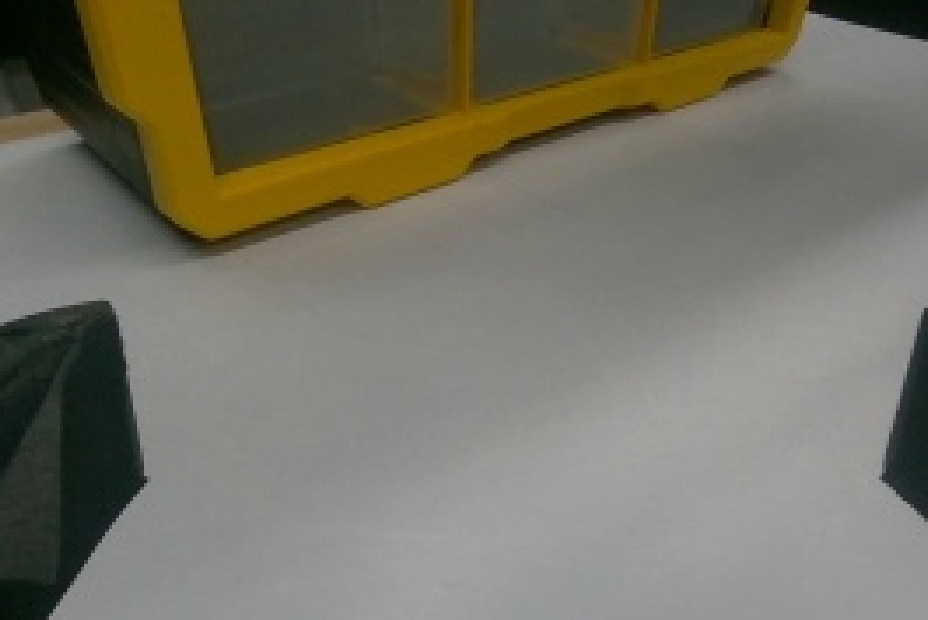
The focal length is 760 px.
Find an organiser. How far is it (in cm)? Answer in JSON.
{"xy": [278, 85], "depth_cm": 27.4}
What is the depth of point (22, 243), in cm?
29.0
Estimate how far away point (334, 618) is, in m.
0.166
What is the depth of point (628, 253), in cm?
29.4
